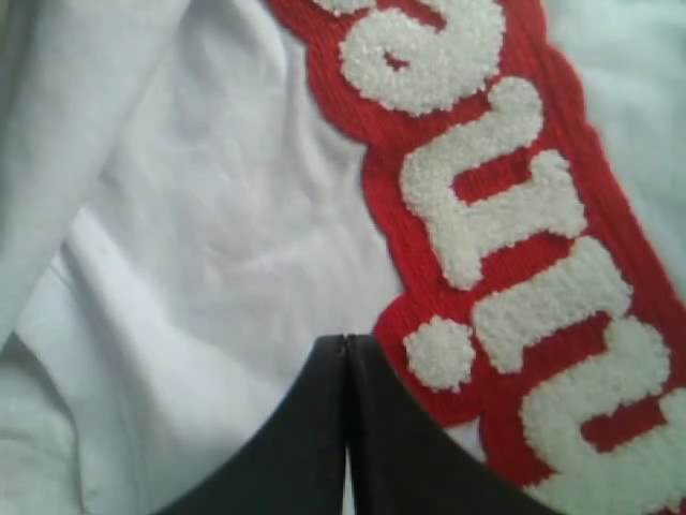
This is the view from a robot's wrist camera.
distance from camera to the spot at pixel (252, 457) in m? 0.071
Is the spot at pixel (547, 215) at less than 0.1 metres from the camera? True or false? false
Depth estimate for the letters at pixel (493, 215), please. Answer in m. 0.163
